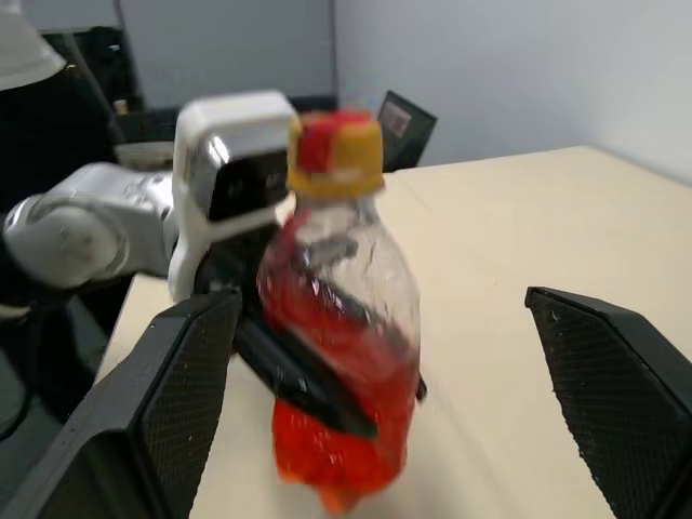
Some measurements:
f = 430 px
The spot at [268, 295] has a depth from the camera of 15 centimetres.
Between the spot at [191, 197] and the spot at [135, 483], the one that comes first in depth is the spot at [135, 483].
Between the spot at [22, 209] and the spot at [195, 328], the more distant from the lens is the spot at [22, 209].
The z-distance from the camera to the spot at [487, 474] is 26 centimetres.
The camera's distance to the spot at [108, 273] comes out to 26 centimetres.
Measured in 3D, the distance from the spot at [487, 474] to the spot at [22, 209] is 31 centimetres.
